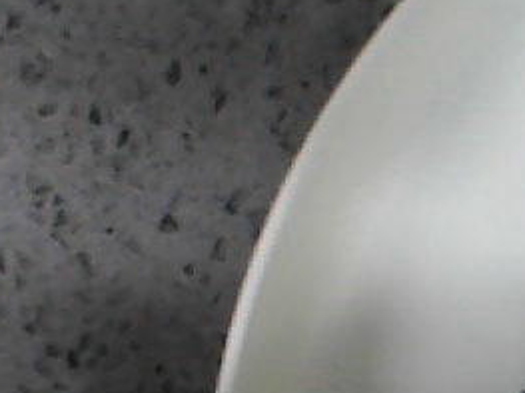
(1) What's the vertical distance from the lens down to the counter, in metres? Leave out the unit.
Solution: 0.129
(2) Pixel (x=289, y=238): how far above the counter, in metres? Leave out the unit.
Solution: 0.016
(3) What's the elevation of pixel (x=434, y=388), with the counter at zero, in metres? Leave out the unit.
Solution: 0.000
